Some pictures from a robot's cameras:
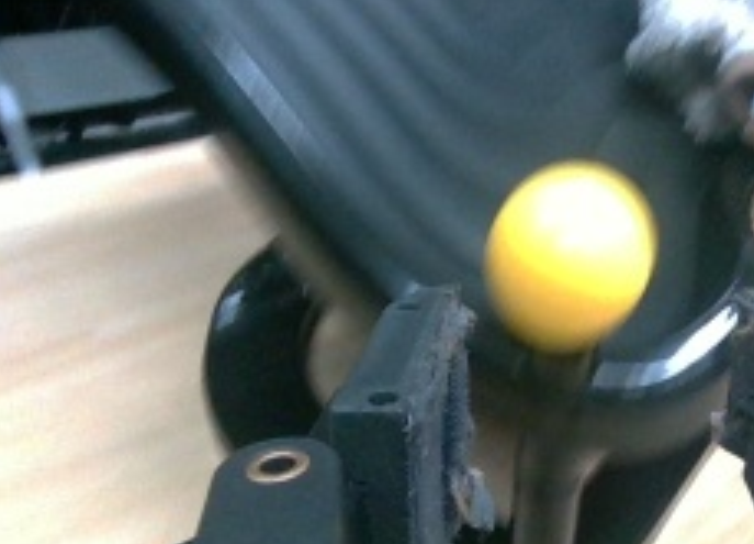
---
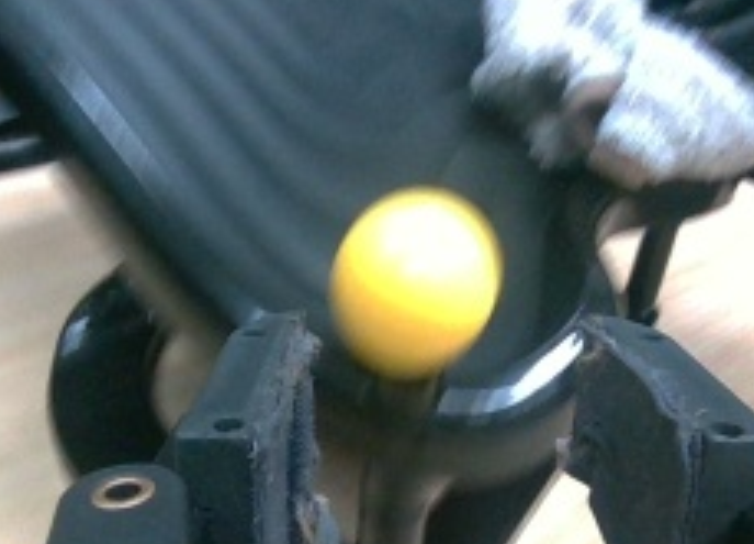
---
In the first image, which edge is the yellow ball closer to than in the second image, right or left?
right
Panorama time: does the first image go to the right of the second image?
no
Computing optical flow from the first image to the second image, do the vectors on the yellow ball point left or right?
left
